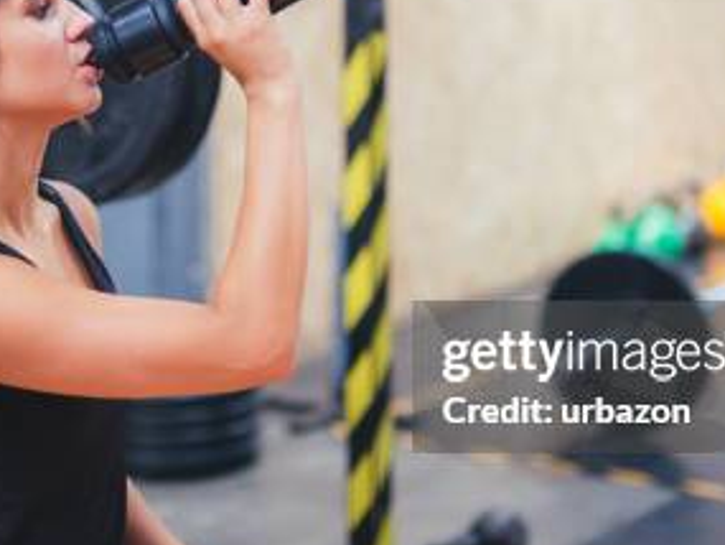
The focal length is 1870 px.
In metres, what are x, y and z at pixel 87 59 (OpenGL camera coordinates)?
(-0.21, 0.16, -1.43)

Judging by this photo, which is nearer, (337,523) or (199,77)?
(199,77)

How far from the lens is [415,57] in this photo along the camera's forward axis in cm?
485

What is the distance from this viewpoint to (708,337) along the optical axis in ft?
13.1

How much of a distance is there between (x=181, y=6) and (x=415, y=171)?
11.6 feet

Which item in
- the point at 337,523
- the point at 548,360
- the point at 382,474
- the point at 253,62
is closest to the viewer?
the point at 253,62

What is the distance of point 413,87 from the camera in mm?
4858

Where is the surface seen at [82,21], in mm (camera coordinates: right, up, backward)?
(-216, 193, -1429)

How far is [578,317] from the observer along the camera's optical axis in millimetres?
3763

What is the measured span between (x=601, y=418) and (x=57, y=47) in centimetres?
259

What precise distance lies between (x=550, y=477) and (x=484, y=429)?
0.31m

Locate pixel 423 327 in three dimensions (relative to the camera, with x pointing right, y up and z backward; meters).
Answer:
(0.16, -0.15, -5.07)

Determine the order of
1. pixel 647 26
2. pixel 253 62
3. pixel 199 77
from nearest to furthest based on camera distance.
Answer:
pixel 253 62 < pixel 199 77 < pixel 647 26

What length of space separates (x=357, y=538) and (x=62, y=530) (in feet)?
4.21

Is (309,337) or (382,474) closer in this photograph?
(382,474)

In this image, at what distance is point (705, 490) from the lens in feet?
11.2

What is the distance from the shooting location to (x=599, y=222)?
5821 millimetres

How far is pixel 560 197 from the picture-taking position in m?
5.60

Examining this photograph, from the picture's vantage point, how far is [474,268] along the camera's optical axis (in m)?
5.21

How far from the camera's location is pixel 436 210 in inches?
197

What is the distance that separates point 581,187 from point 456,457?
212 centimetres

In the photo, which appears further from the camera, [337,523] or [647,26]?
[647,26]

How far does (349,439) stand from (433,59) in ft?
7.92
